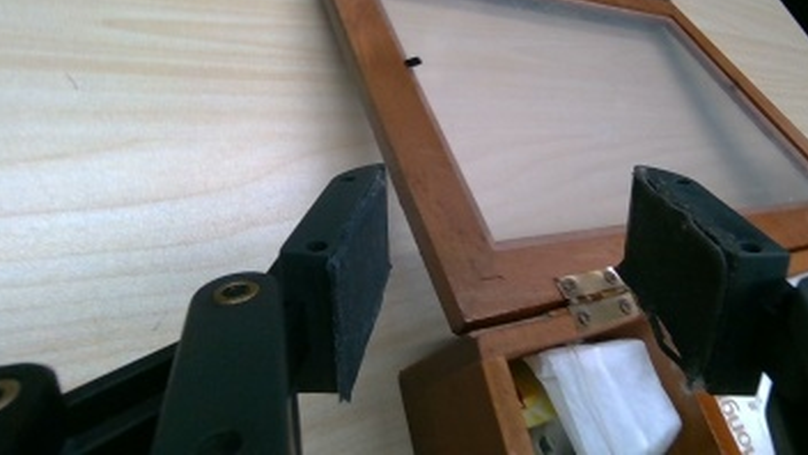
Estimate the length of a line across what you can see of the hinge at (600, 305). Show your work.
Physical span ~ 1.5 cm
Edges: (590, 272), (607, 325)
Span in the image = sqrt((607 - 590)**2 + (325 - 272)**2) = 56 px
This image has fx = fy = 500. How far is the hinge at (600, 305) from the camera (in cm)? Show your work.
Depth = focal length * physical span / span in the image = 500 * 1.5 / 56 = 13.4 cm
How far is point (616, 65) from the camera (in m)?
0.30
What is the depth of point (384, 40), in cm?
18.1
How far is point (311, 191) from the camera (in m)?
0.17
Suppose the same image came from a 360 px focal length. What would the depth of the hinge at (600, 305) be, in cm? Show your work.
Depth = focal length * physical span / span in the image = 360 * 1.5 / 56 = 9.6 cm
